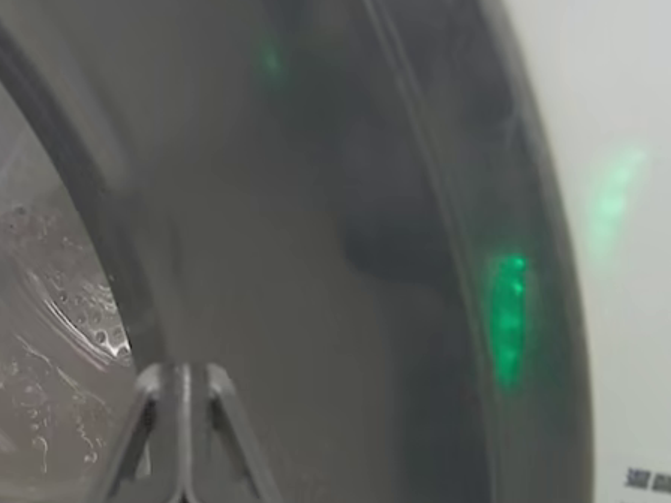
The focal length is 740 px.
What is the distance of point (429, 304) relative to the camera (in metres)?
0.124

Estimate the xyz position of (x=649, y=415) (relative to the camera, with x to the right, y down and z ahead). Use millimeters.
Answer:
(52, 28, 137)

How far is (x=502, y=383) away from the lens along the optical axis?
0.127m

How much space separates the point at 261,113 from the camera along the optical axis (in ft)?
0.392

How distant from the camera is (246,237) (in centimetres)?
12.7

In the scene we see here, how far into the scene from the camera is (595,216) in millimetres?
127

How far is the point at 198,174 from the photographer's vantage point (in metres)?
0.125

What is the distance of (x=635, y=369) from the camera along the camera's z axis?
0.134m

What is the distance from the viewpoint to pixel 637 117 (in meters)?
0.125

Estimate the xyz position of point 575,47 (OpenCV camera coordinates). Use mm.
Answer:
(34, -30, 122)

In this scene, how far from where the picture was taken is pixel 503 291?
123 millimetres
